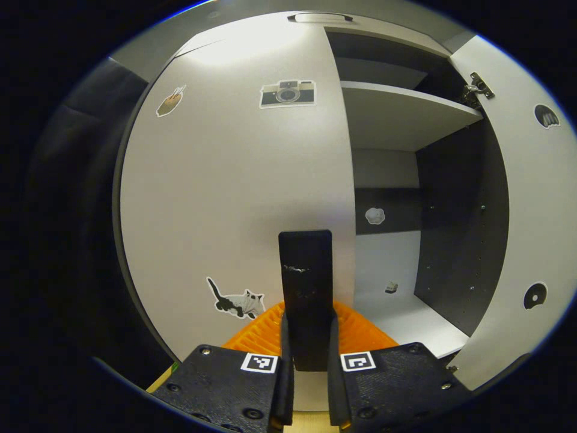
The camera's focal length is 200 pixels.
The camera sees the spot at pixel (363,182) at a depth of 15.6 inches.
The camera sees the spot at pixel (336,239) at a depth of 5.2 inches.
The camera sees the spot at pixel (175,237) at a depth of 5.9 inches.
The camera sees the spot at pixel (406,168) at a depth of 14.4 inches.
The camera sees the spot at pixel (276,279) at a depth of 5.5 inches.
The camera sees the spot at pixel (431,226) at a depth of 13.4 inches.
